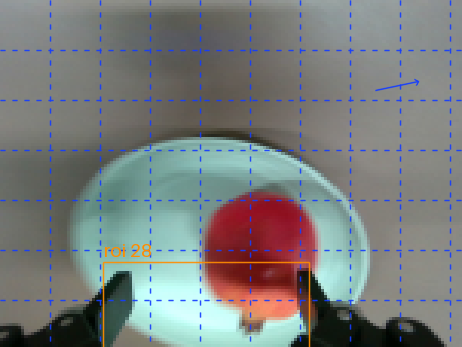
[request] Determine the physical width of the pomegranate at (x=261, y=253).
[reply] 2.5 inches
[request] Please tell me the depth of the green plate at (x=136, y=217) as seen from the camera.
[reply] 9.0 inches
